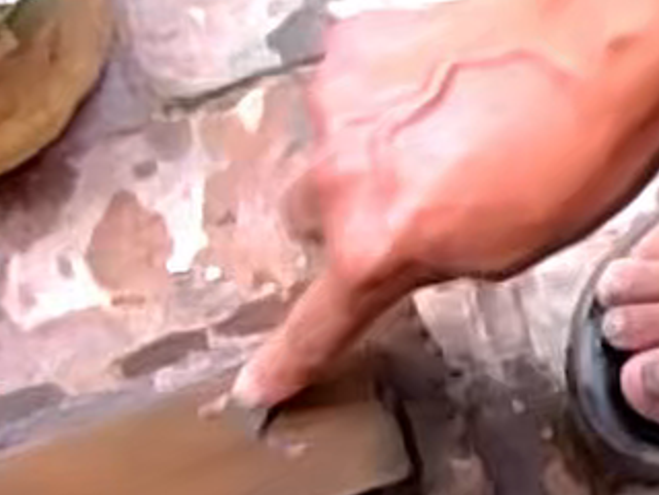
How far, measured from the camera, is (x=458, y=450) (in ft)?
1.87

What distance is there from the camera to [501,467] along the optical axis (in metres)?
0.62

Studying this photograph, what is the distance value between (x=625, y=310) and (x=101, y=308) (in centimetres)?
21.5

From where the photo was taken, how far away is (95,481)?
555 mm

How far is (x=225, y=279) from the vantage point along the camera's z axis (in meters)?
0.69

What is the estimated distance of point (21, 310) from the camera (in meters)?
0.70

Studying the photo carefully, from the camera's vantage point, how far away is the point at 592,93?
44.2cm

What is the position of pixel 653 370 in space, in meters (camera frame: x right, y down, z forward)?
(0.126, 0.048, 0.634)

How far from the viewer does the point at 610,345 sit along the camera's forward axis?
644mm

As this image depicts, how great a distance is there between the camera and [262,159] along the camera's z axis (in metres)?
0.71

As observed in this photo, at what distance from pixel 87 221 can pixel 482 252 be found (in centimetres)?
28.4

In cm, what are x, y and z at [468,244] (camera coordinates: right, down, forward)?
(3.9, -0.1, 46.1)

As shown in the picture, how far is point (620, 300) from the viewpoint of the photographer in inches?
25.36

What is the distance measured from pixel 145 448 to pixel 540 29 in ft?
0.67

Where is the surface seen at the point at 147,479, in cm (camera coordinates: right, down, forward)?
(-5.8, 7.5, 55.4)

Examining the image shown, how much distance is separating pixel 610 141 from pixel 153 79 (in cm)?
32.5
